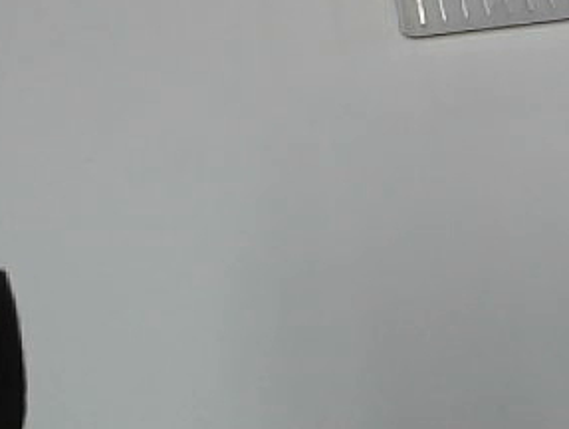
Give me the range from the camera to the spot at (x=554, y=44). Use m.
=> Roughly 0.461 meters from the viewpoint.
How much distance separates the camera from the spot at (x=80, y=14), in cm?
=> Depth: 50.5 centimeters.
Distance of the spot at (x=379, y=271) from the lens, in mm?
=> The depth is 407 millimeters.
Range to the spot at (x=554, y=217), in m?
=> Somewhere near 0.411 meters.
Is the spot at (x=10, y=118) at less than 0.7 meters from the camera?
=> yes
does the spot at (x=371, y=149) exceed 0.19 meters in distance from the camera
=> yes
